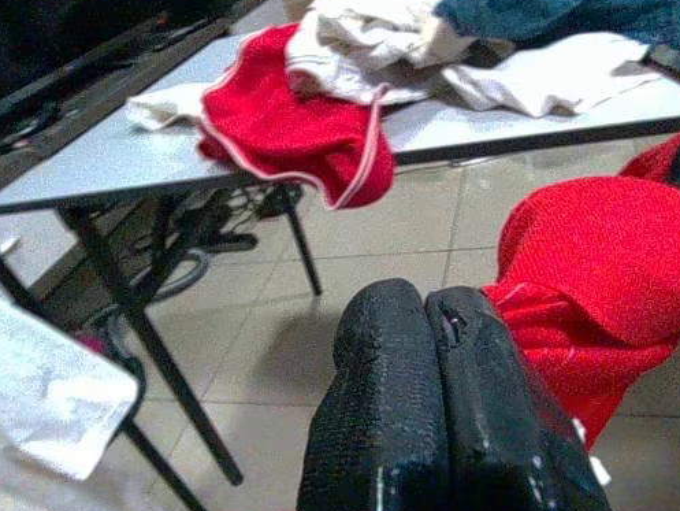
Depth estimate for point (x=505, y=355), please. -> 6.7cm.
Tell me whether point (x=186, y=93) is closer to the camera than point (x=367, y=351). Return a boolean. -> False
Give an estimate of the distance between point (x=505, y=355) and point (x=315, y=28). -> 54.8cm.
